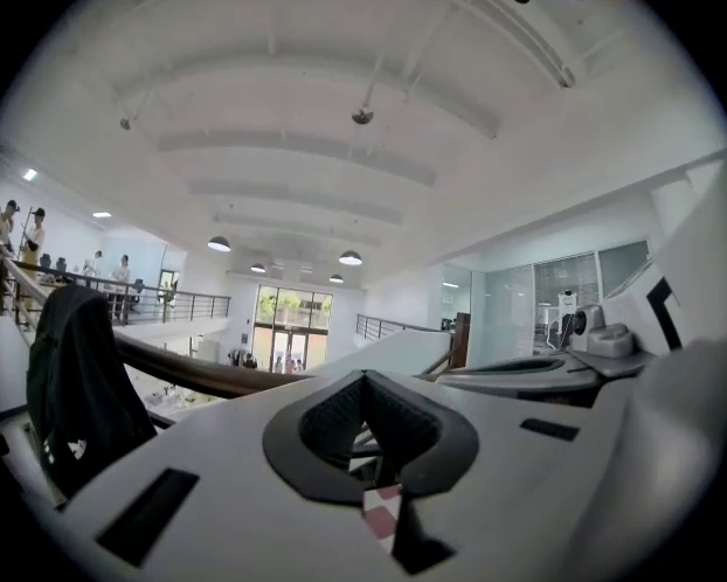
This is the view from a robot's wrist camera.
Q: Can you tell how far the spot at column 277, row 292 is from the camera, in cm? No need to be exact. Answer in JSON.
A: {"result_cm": 750}
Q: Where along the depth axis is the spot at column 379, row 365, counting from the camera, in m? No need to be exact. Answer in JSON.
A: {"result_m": 2.08}
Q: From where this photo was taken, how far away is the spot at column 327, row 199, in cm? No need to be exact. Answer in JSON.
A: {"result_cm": 384}
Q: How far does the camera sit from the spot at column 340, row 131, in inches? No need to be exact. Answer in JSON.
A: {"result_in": 86}
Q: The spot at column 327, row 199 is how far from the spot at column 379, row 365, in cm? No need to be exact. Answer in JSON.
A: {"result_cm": 370}
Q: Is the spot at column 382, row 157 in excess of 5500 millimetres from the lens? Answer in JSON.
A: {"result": false}
